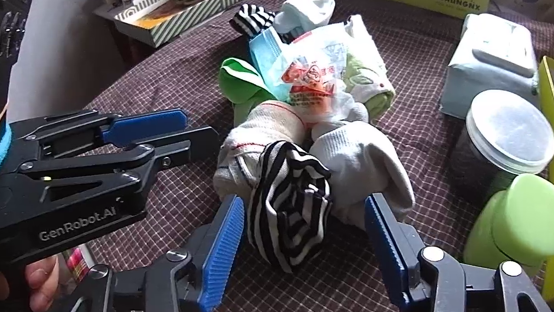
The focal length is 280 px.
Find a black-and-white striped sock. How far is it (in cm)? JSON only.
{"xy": [291, 201], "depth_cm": 15.5}
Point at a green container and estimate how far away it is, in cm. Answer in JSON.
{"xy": [522, 226], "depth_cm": 10.2}
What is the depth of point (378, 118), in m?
0.241
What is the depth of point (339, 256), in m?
0.162
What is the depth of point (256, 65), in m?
0.269
